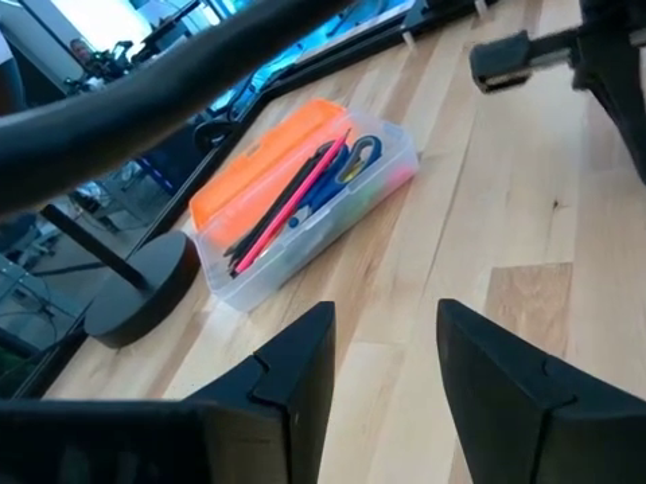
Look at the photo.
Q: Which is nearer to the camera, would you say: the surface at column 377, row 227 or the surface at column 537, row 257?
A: surface at column 537, row 257
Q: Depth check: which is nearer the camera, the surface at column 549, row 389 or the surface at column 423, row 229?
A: surface at column 549, row 389
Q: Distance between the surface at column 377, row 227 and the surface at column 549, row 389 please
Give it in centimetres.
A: 30.6
